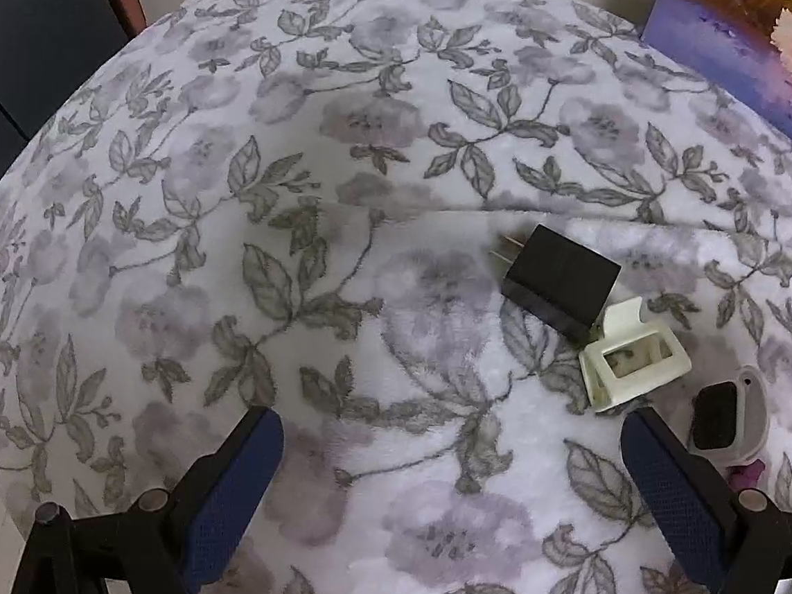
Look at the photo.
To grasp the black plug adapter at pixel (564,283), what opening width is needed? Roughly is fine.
Something like 5 centimetres.
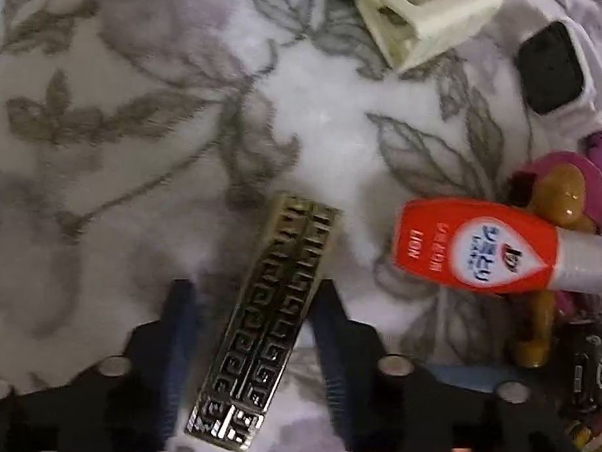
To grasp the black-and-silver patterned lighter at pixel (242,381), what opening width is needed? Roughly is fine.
Something like 2 centimetres.
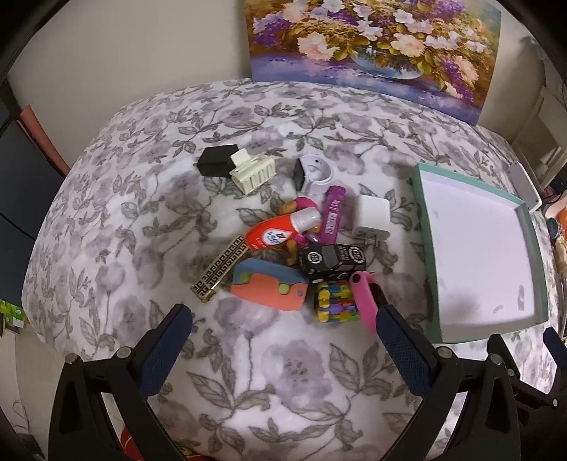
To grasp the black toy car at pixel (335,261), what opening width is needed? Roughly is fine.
Something like 3 centimetres.
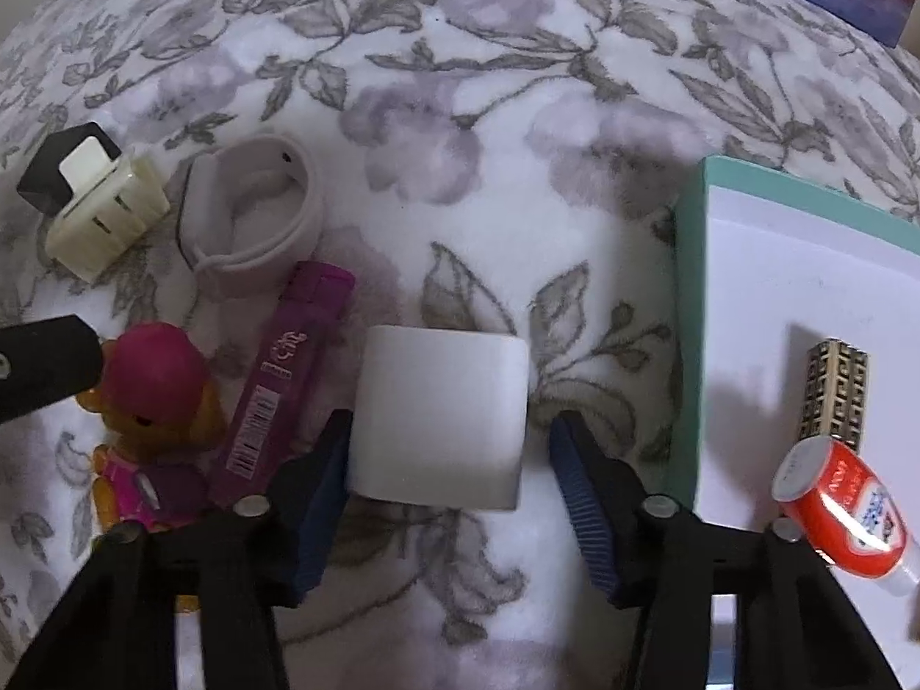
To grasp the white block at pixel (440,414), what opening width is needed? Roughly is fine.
Something like 4 centimetres.
